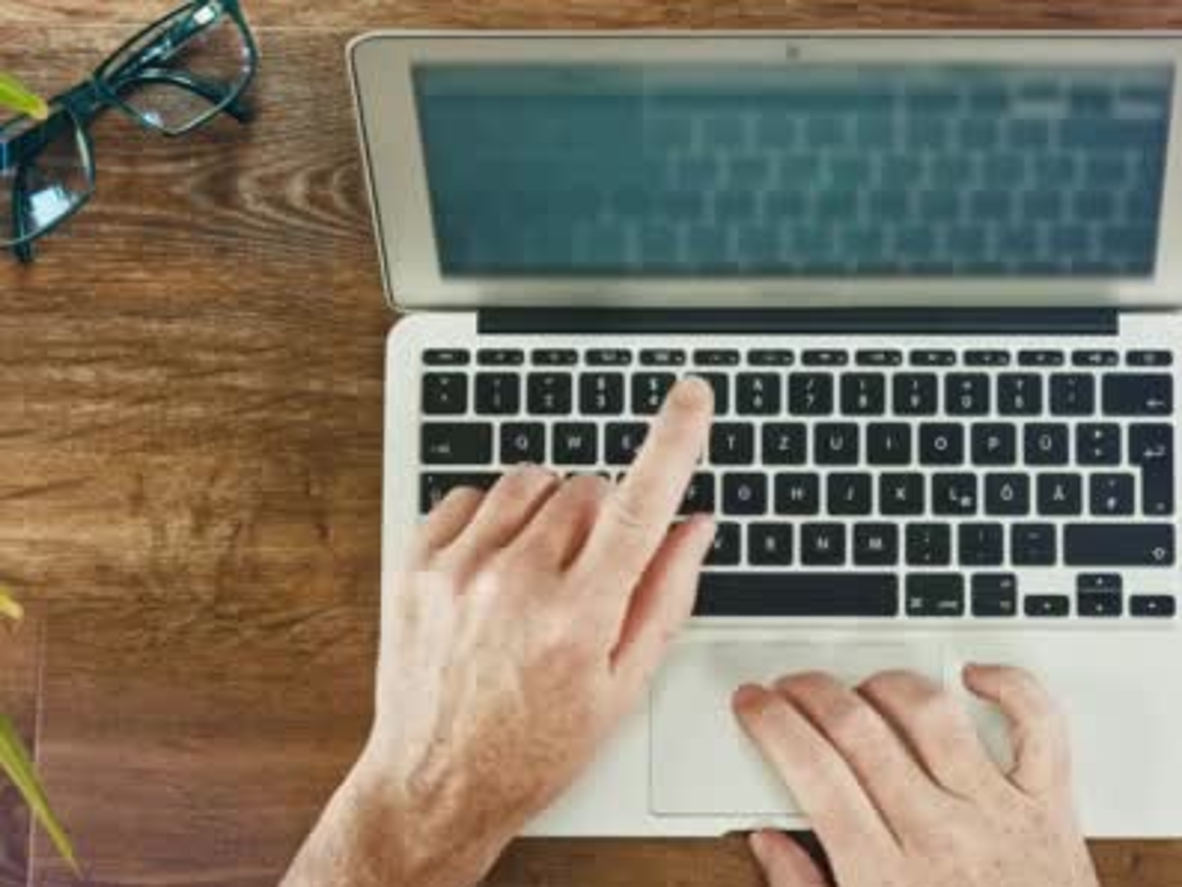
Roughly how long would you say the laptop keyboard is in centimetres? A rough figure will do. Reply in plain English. It measures roughly 27 cm.
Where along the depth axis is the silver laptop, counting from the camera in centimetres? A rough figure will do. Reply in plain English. The camera is 103 cm from the silver laptop.
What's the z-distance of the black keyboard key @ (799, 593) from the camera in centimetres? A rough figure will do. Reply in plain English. 102 cm, roughly.
